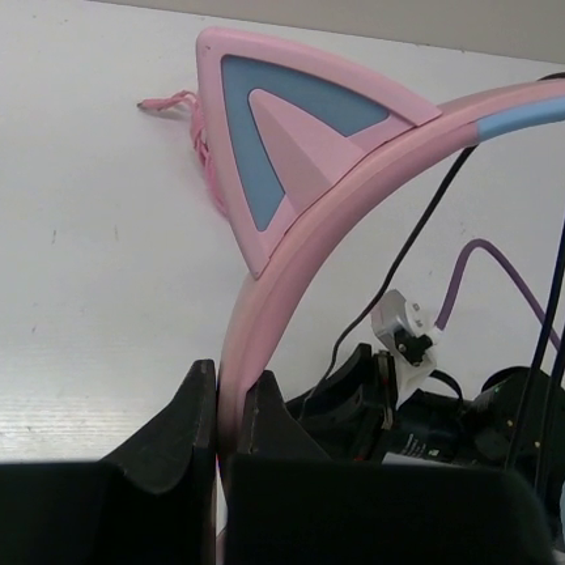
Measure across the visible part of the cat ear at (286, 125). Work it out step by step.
True size: about 4.1 cm
Endpoints: (203, 31), (337, 182)
Size in the image = sqrt((337 - 203)^2 + (182 - 31)^2) = 202 px
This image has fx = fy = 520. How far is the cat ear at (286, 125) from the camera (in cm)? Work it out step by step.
Distance = focal length * true size / size in the image = 520 * 4.1 / 202 = 10.6 cm
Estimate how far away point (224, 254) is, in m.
0.583
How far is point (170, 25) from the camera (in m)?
0.654
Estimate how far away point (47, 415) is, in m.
0.496
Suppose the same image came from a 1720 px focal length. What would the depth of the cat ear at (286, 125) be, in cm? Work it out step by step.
Distance = focal length * true size / size in the image = 1720 * 4.1 / 202 = 34.9 cm
